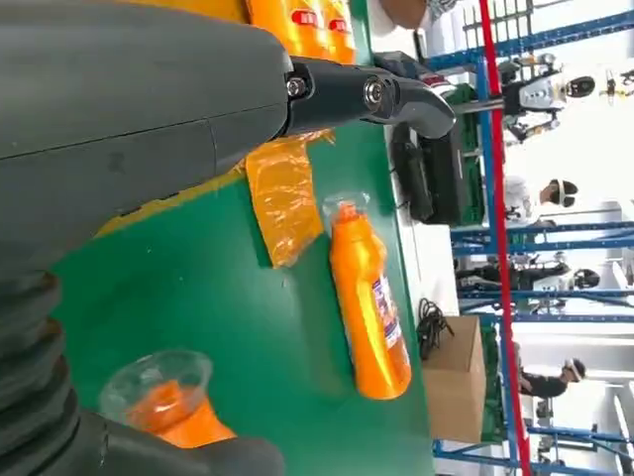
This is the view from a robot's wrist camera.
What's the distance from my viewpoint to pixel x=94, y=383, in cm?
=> 27.0 cm
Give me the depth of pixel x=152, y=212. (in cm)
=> 31.5 cm
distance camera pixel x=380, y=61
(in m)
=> 0.746 m
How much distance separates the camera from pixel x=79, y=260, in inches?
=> 10.5 in
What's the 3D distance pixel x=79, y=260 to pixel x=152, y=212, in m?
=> 0.063 m
